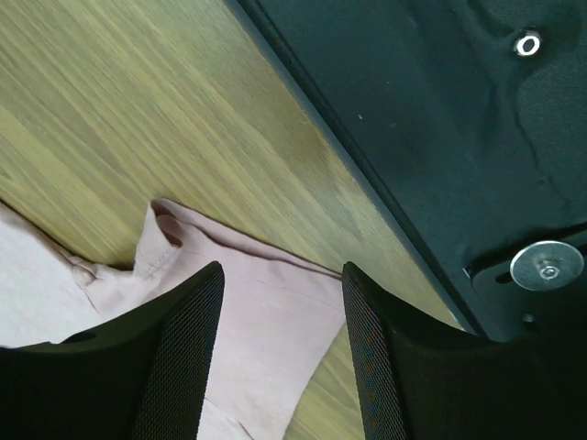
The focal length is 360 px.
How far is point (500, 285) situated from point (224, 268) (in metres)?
0.15

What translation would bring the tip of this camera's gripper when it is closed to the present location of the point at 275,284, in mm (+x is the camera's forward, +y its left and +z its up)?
(72, 6, -18)

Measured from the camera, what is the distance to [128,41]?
16.9 cm

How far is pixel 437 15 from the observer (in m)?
0.14

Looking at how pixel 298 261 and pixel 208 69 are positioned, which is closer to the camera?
pixel 208 69

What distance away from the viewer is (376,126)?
163 mm

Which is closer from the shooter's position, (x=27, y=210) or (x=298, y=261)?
(x=298, y=261)

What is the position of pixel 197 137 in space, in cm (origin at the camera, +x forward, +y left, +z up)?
(18.6, 5.1, 4.5)

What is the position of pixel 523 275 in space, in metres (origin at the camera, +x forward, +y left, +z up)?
(0.179, -0.115, -0.026)

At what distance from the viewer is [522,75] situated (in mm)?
140

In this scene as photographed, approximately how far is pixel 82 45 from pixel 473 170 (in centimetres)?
19.7

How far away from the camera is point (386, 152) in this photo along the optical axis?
16.8 cm

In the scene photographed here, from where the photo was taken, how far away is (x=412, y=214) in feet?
0.60

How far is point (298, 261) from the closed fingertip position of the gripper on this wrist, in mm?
62

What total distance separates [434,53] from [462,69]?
13mm

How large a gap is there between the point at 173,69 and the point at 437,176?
136 millimetres

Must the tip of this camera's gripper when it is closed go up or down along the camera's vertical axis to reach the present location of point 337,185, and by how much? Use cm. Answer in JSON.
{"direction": "up", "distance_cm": 3.8}

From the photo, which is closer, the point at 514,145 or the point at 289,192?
the point at 514,145

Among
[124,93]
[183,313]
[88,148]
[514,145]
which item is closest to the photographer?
[183,313]

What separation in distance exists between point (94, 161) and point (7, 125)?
2.23 inches

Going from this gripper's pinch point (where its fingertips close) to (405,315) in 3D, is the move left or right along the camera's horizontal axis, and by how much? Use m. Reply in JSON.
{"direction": "right", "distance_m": 0.033}

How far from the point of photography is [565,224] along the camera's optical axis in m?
0.17

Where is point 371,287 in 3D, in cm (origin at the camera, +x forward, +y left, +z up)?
(11.0, -2.3, -1.9)

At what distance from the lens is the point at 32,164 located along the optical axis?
22.0cm

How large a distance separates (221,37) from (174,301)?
12.0 centimetres

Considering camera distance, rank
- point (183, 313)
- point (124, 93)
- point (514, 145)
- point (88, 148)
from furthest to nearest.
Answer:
1. point (88, 148)
2. point (124, 93)
3. point (514, 145)
4. point (183, 313)

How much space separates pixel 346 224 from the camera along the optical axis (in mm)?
192
